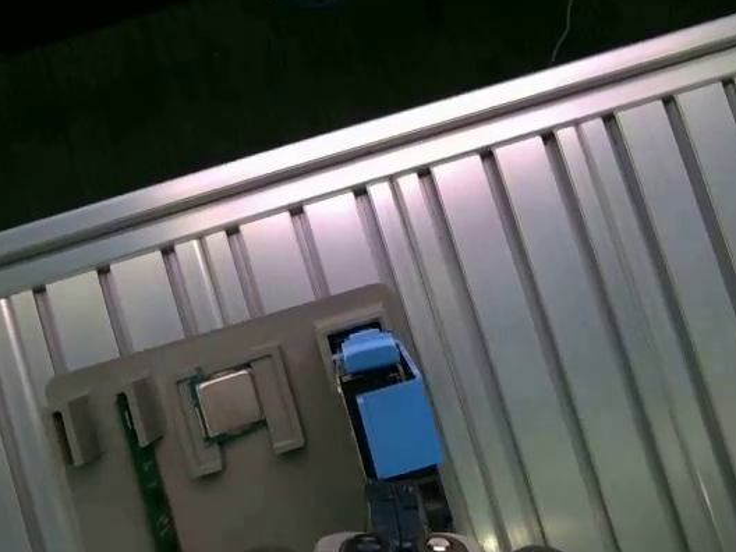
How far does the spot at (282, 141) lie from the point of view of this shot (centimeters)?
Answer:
About 112.1 centimeters.
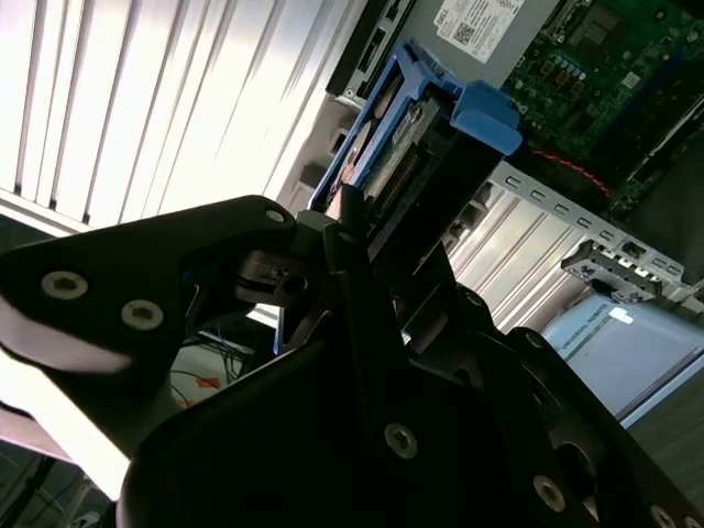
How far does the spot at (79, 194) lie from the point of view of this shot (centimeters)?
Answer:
About 50.7 centimeters.
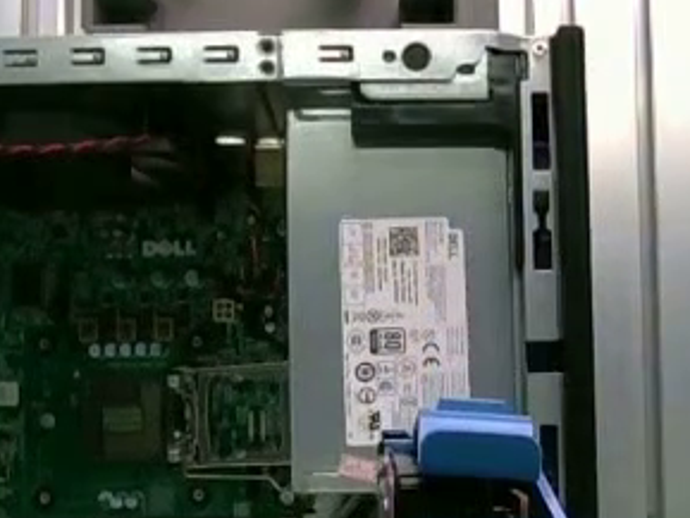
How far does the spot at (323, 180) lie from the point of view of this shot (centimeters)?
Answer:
About 33.1 centimeters.
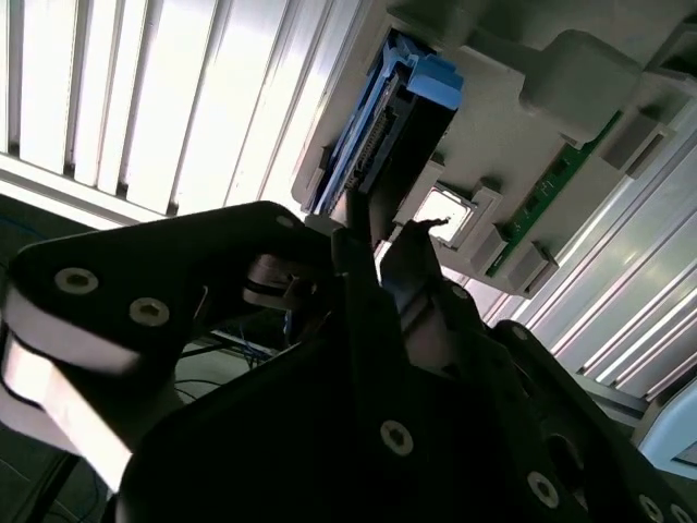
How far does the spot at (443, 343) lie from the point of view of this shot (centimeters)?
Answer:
About 10.1 centimeters.
